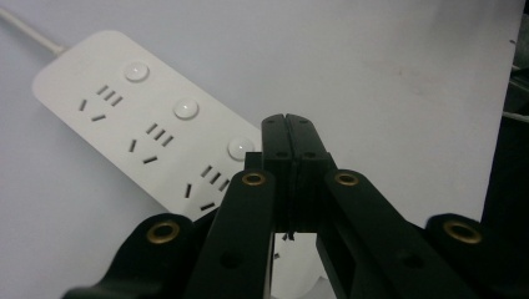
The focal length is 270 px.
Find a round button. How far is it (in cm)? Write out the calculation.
Location: (136, 70)
Edge pixels: (124, 72), (149, 72)
Size in pixels = 149 - 124 = 25 px
Real size: about 1.5 cm
Distance = focal length * real size / size in pixels = 270 * 1.5 / 25 = 16.2 cm
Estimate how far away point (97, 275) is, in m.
0.154
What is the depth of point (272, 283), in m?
0.131
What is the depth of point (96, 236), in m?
0.162
